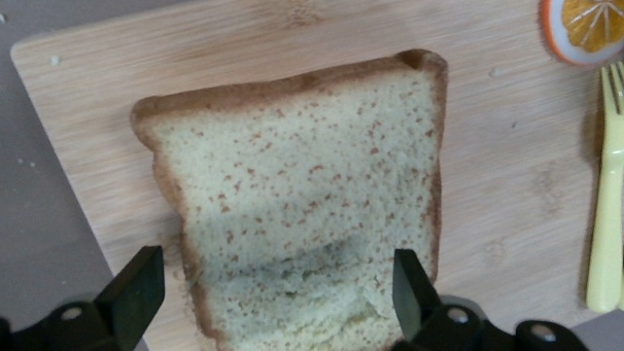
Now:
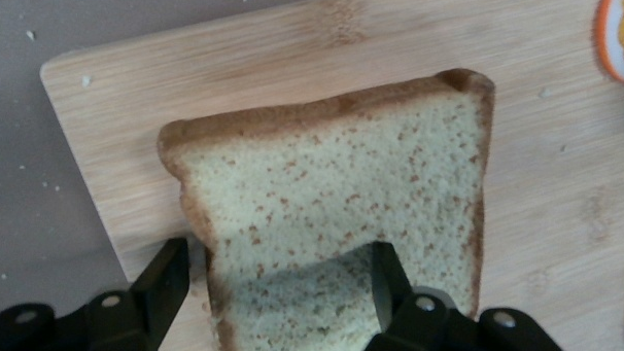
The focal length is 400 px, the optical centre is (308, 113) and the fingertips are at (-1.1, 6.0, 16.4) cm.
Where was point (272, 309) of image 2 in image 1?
[242, 273]
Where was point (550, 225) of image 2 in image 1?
[504, 198]
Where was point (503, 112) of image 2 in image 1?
[456, 90]
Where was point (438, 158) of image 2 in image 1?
[396, 131]
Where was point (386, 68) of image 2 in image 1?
[342, 48]
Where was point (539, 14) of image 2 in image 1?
out of view
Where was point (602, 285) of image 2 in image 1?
[556, 255]
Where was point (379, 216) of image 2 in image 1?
[342, 187]
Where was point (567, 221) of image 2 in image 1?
[521, 194]
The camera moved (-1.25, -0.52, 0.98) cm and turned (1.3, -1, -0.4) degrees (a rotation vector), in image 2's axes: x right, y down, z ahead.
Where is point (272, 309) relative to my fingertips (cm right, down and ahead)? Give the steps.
Same point in image 1: (242, 273)
Lens distortion: small
With the camera's turn undone = (242, 273) rotated by (-1.3, 1, 0.4) degrees = (247, 283)
Parallax in y = 283 - 309 = -26 px
Pixels from centre = 283 - 113 = 170 px
Depth = (focal length · move down - pixels from centre · move ahead) / parallax = (400 · (-0.52) - 170 · 0.98) / (-26) = (-208 - 166.6) / (-26) = -374.6 / (-26) = 14.4 cm
Right of the camera = (x - centre x) · depth / focal length = (272 - 308) · 14.4 / 400 = -1.3 cm
Down from the camera = (y - centre y) · depth / focal length = (309 - 113) · 14.4 / 400 = 7.1 cm
Offset = (right, down, depth) - fingertips = (-1.3, 7.1, 14.4) - (-1.1, 6.0, 16.4) = (-0.2, 1.1, -2.0) cm
Would the fingertips close on that exact spot? yes
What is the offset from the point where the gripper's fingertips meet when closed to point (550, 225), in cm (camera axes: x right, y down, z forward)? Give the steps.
Same point in image 1: (504, 198)
Lens distortion: small
With the camera's turn undone = (504, 198) rotated by (-1.3, 1, 0.4) degrees = (513, 210)
Parallax in x = 513 - 550 = -37 px
Pixels from centre = 513 - 308 = 205 px
Depth = (focal length · move right - pixels from centre · move ahead) / parallax = (400 · (-1.25) - 205 · 0.98) / (-37) = (-500 - 200.9) / (-37) = -700.9 / (-37) = 18.9 cm
Right of the camera ≈ 11.6 cm
Down from the camera ≈ 5.4 cm
Offset = (right, down, depth) - fingertips = (11.6, 5.4, 18.9) - (-1.1, 6.0, 16.4) = (12.7, -0.6, 2.5) cm
Would the fingertips close on that exact spot? no
